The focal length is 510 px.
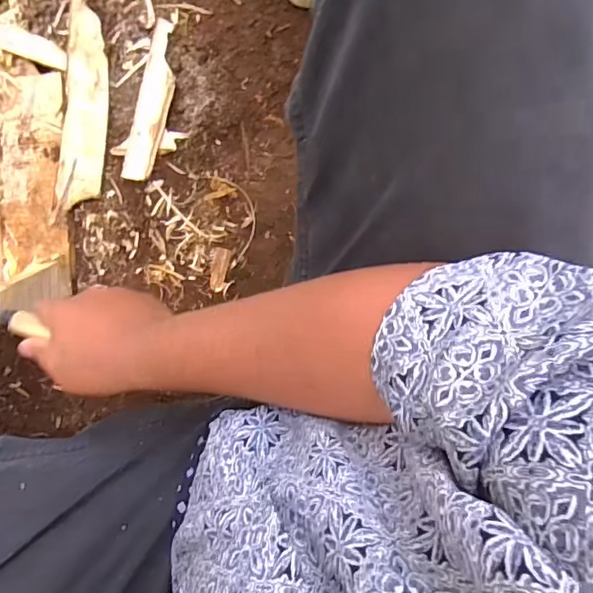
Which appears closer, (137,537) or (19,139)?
(137,537)

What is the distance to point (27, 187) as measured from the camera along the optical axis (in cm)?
63.0

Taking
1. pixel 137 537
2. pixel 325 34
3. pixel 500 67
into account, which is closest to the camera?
pixel 500 67

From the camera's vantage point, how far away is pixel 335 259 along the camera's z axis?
1.125ft

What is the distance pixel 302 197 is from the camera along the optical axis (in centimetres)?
34.4

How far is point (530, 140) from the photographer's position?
0.799 feet

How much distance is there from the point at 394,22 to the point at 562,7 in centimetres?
7.0

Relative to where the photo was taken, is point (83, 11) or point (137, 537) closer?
point (137, 537)

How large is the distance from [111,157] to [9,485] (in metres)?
0.40

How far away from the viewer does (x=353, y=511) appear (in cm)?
21.6

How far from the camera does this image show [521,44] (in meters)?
0.22

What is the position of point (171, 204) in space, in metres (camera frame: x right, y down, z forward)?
(-0.155, -0.115, 0.618)

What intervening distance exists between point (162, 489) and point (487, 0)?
373 mm

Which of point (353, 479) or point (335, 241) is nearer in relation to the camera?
point (353, 479)

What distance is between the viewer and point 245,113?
1.985 feet

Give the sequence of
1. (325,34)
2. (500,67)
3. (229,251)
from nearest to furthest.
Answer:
(500,67) → (325,34) → (229,251)

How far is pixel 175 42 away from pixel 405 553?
627mm

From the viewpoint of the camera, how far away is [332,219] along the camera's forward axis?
1.089 feet

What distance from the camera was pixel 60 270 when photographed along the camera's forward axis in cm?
58.9

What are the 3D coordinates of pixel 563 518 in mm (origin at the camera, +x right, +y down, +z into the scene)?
(75, 63, 149)

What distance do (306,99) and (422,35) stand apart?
3.57 inches

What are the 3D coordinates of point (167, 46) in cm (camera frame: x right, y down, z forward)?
(-16.3, -31.7, 62.5)
